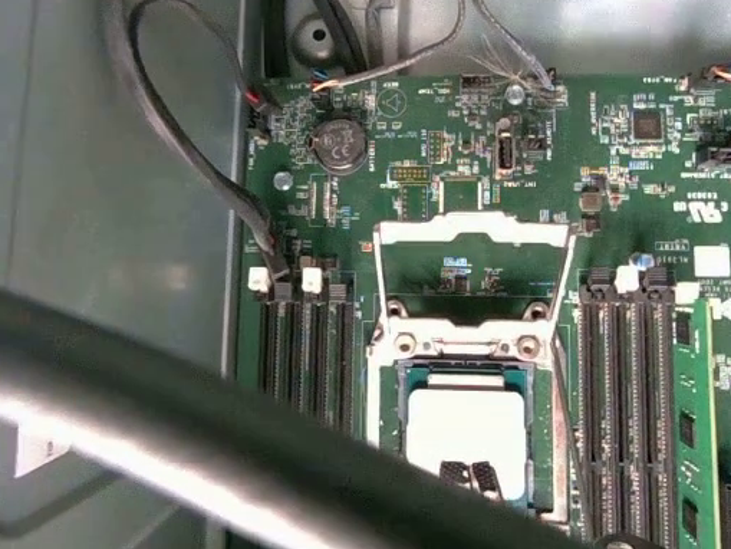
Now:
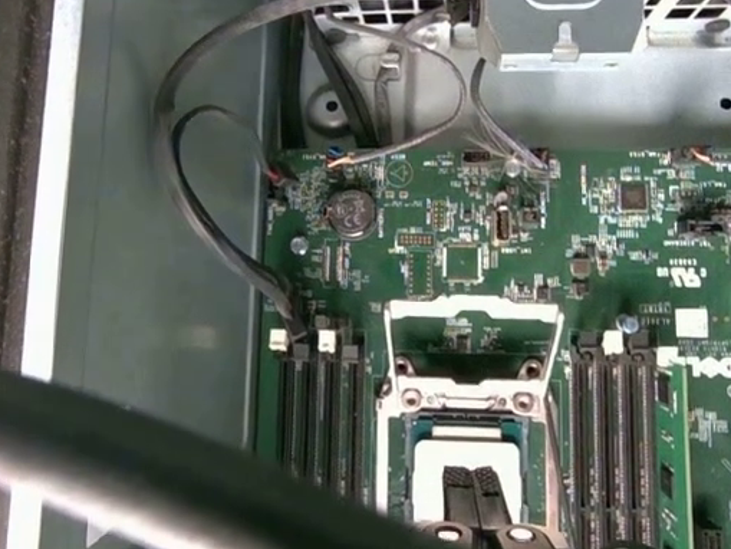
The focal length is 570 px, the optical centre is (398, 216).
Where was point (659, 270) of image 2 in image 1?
[676, 205]
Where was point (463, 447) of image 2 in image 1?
[461, 397]
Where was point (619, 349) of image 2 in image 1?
[634, 286]
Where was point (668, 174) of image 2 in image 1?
[685, 101]
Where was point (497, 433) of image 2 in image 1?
[499, 381]
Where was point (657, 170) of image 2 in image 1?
[673, 96]
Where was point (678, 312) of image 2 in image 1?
[697, 250]
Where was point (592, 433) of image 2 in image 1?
[603, 381]
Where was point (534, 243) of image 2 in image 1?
[540, 176]
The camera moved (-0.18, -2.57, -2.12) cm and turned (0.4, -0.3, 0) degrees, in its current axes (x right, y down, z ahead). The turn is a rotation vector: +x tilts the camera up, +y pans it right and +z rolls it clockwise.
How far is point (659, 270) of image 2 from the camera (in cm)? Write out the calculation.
Same point in image 1: (676, 205)
Lens distortion: small
Without the rotation = (676, 205) rotated by (-0.4, 0.3, 0) degrees = (680, 209)
Disparity in y = 209 - 270 = -61 px
Pixels from centre = 209 - 216 = -7 px
Depth = (focal length * move down - pixels from centre * move ahead) / disparity = (570 * (-2.57) - (-7) * (-2.12)) / (-61) = (-1464.9 - 14.84) / (-61) = -1479.74 / (-61) = 24.3 cm
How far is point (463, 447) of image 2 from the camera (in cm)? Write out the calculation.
Same point in image 1: (461, 397)
Lens distortion: small
Without the rotation = (461, 397) rotated by (-0.4, 0.3, 0) degrees = (464, 401)
Disparity in y = 401 - 447 = -46 px
Pixels from centre = 401 - 216 = 185 px
Depth = (focal length * move down - pixels from centre * move ahead) / disparity = (570 * (-2.57) - 185 * (-2.12)) / (-46) = (-1464.9 - (-392.2)) / (-46) = -1072.7 / (-46) = 23.3 cm
